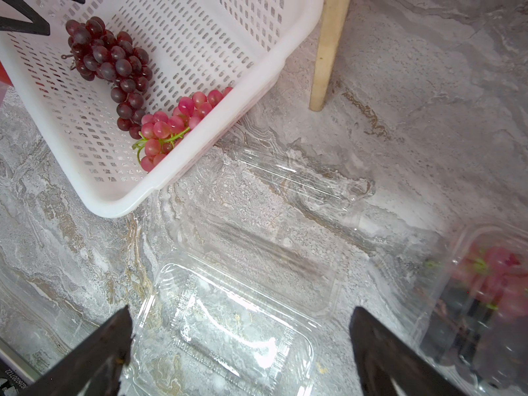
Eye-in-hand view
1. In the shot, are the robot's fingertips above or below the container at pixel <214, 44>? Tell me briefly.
In the shot, the robot's fingertips are below the container at pixel <214, 44>.
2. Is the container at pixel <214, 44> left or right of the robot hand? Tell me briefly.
Easy: left.
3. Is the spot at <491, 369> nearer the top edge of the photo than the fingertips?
No.
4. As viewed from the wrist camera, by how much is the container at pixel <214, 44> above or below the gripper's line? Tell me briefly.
Roughly 12.2 centimeters up.
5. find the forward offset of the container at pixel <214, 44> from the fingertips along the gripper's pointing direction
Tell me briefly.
About 29.0 centimeters, forward only.
